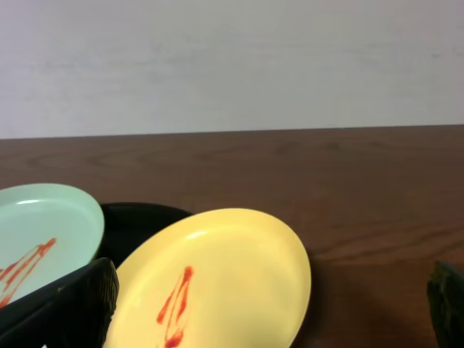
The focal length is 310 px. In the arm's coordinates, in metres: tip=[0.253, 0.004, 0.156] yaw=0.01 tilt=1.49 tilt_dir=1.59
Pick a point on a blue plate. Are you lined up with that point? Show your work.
Blue plate: at (18, 241)
Spot straight below the gripper: below the picture
Offset right in the picture ≈ -0.282 m
Offset up in the picture ≈ 0.189 m
Picture right, in the arm's axes = (cos(yaw), sin(yaw)) = (cos(0.01), sin(0.01)) = (1.000, 0.010)
Picture up, in the arm's axes = (-sin(yaw), cos(yaw)) = (-0.010, 1.000)
Move = offset right × picture right + offset up × picture up = -0.282 × (1.000, 0.010) + 0.189 × (-0.010, 1.000) = (-0.284, 0.186) m
Goal = tip + move = (0.253, 0.004) + (-0.284, 0.186) = (-0.031, 0.190) m
Length of the move = √((-0.284)² + 0.186²) = 0.339 m
Lined up (within 0.02 m)? 0.339 ≥ 0.02, so no
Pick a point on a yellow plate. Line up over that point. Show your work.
Yellow plate: at (213, 280)
Spot straight below the gripper: below the picture
Offset right in the picture ≈ -0.063 m
Offset up in the picture ≈ 0.135 m
Picture right, in the arm's axes = (cos(yaw), sin(yaw)) = (cos(0.01), sin(0.01)) = (1.000, 0.010)
Picture up, in the arm's axes = (-sin(yaw), cos(yaw)) = (-0.010, 1.000)
Move = offset right × picture right + offset up × picture up = -0.063 × (1.000, 0.010) + 0.135 × (-0.010, 1.000) = (-0.064, 0.134) m
Goal = tip + move = (0.253, 0.004) + (-0.064, 0.134) = (0.189, 0.138) m
Length of the move = √((-0.064)² + 0.134²) = 0.148 m
Lined up before the move (within 0.02 m)? 0.148 ≥ 0.02, so no
